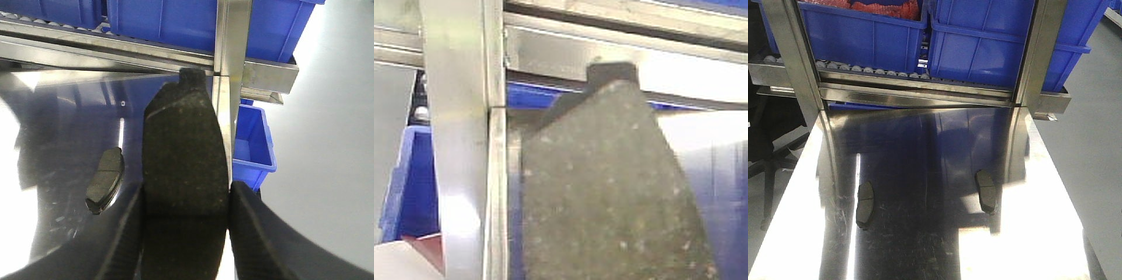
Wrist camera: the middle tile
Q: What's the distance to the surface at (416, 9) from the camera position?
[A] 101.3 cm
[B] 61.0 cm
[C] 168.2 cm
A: B
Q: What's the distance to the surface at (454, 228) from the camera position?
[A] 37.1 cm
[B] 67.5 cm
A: B
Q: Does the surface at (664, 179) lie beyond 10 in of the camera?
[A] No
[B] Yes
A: A
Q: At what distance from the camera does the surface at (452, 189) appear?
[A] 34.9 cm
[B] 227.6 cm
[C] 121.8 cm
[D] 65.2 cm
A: D
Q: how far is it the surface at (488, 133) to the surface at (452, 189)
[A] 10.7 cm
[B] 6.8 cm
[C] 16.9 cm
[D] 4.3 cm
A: B
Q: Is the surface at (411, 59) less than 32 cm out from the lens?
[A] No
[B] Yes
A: A
